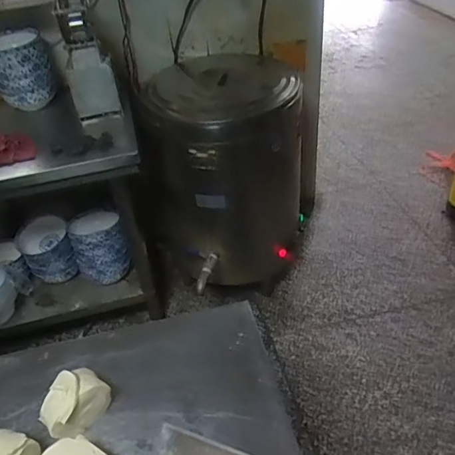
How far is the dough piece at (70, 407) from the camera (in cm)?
70.1
